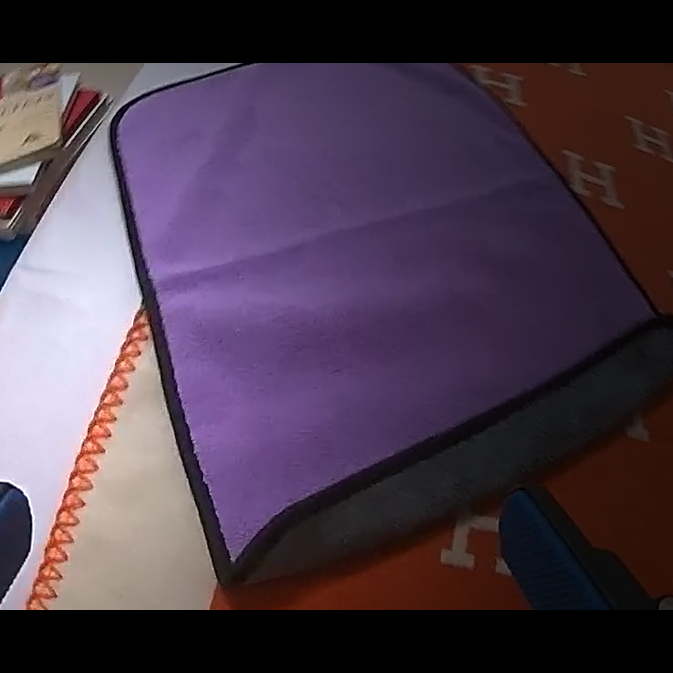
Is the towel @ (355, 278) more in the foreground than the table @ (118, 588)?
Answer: Nope.
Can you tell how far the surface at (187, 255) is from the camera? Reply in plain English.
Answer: It's roughly 306 millimeters from the lens.
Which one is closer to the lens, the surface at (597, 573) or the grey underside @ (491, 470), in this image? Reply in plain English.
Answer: The surface at (597, 573) is the nearer one.
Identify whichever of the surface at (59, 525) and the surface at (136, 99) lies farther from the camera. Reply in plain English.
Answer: the surface at (136, 99)
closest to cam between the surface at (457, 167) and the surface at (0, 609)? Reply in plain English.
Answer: The surface at (0, 609), it seems.
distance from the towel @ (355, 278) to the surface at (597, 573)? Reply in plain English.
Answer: Looks like 241 millimeters.
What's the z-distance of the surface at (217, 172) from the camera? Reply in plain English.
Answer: Roughly 340 millimeters from the viewpoint.
